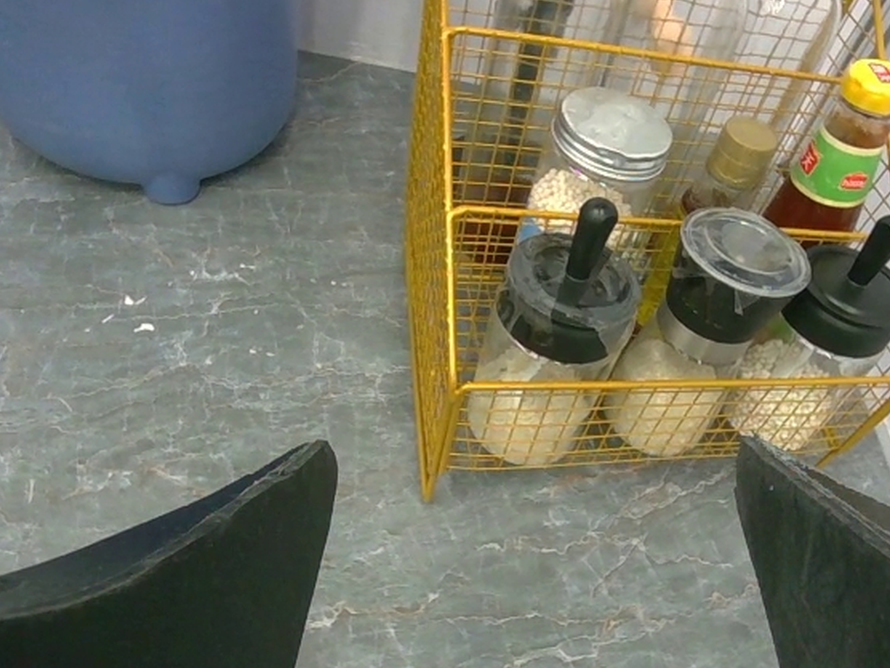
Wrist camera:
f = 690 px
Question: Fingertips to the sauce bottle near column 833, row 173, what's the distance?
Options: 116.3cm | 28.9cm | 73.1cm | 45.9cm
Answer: 28.9cm

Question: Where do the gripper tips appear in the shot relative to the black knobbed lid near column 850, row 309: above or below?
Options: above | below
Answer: below

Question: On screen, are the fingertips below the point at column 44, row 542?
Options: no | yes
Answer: no

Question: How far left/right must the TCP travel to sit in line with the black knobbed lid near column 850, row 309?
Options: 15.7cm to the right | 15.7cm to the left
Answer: 15.7cm to the right

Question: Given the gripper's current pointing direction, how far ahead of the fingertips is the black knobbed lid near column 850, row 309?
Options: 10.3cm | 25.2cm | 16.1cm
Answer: 16.1cm

